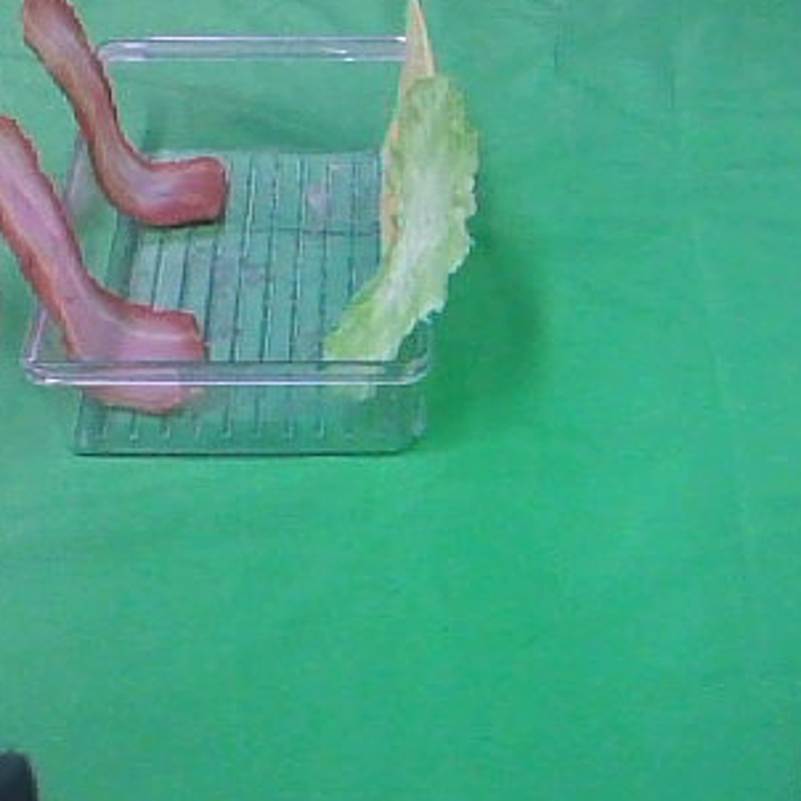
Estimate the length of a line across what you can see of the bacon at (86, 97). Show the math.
Real span ~ 9.7 cm
Opposite edges: (24, 31), (202, 220)
Span in pixels = sqrt((202 - 24)**2 + (220 - 31)**2) = 260 px
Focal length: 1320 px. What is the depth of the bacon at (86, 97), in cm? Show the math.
Depth = focal length * real span / span in pixels = 1320 * 9.7 / 260 = 49.2 cm
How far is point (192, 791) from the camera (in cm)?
37.6
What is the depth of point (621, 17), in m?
0.630
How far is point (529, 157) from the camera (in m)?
0.563
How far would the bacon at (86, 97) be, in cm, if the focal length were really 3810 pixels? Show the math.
Depth = focal length * real span / span in pixels = 3810 * 9.7 / 260 = 142.1 cm
